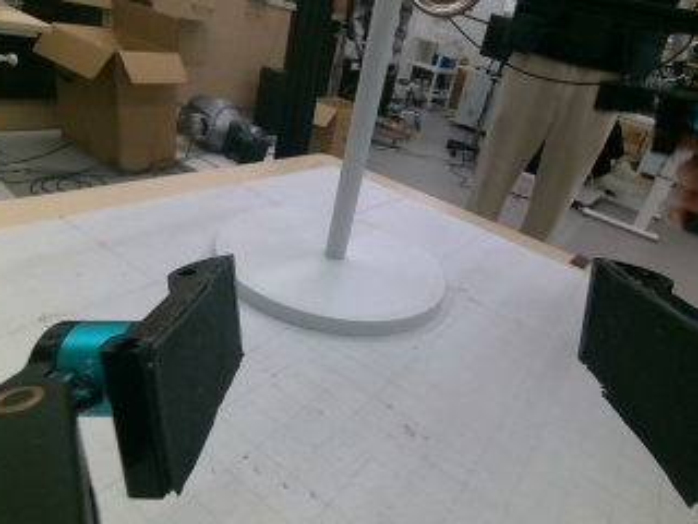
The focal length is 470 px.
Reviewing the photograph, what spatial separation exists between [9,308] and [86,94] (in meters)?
2.161

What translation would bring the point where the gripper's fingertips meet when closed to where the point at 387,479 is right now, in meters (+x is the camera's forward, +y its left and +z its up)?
(0.128, -0.006, -0.104)

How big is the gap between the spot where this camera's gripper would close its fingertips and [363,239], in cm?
36.2

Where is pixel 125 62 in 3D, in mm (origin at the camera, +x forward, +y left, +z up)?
(1870, 879, 786)

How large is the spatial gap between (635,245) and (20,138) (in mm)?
3419

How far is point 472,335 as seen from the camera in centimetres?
37.7

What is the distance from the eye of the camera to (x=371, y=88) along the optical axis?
0.356 m

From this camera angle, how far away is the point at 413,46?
4.674 metres

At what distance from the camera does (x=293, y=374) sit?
295mm

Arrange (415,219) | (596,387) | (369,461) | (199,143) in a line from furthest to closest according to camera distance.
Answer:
(199,143) > (415,219) > (596,387) > (369,461)

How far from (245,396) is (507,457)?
15.5 centimetres

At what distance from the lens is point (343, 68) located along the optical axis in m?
3.594

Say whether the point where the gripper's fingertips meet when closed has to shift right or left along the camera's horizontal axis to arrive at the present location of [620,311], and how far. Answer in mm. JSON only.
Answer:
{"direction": "right", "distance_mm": 37}

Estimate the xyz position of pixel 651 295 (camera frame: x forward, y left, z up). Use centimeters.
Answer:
(8.0, -5.2, -0.6)

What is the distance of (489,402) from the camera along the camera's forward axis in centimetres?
31.0

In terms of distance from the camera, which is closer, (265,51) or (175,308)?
(175,308)

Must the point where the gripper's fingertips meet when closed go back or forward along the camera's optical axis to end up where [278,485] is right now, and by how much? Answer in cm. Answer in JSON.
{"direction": "forward", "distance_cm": 11.3}

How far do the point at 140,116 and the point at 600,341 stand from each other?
227.8 cm

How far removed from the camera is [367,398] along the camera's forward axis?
289mm

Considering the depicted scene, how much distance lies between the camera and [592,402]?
0.331 m

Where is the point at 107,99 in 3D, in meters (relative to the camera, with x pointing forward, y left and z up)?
(1.996, 1.010, 0.682)

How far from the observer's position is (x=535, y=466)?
26.8 cm

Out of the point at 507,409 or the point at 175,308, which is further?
the point at 507,409

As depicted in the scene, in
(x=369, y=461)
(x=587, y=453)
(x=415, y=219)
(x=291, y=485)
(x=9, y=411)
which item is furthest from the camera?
(x=415, y=219)

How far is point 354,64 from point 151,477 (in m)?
3.791

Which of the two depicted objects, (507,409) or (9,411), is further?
(507,409)

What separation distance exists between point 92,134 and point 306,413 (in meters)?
2.284
